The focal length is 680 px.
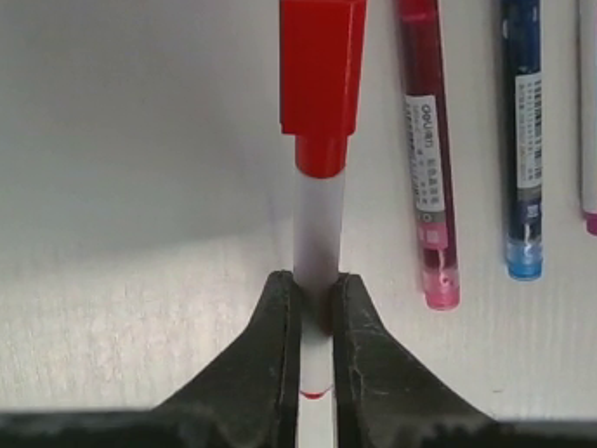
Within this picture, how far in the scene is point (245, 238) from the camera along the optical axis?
0.167 metres

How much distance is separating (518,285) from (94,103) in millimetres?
124

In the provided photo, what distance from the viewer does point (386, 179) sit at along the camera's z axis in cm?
17.1

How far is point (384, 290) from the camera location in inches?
7.14

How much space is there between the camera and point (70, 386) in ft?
0.552

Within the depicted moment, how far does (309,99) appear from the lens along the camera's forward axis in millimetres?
102

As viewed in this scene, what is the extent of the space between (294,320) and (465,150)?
8.0 centimetres

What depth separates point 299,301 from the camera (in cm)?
12.4

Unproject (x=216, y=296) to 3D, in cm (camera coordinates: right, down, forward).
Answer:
(-2.0, 1.8, 17.0)

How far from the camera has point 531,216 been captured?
17.6cm

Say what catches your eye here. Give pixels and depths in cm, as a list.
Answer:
- bench (25,223): 15.3 cm
- white pen (316,242): 12.7 cm

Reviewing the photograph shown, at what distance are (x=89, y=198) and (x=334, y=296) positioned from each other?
6.2 cm

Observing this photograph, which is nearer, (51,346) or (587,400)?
(51,346)

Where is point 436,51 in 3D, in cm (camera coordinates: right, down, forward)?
(3.2, -4.0, 15.6)

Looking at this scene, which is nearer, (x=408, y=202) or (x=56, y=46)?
(x=56, y=46)

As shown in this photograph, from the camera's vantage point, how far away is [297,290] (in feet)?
0.434

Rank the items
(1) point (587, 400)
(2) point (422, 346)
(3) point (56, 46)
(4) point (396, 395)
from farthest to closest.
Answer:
1. (1) point (587, 400)
2. (2) point (422, 346)
3. (3) point (56, 46)
4. (4) point (396, 395)

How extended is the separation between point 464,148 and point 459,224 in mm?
21
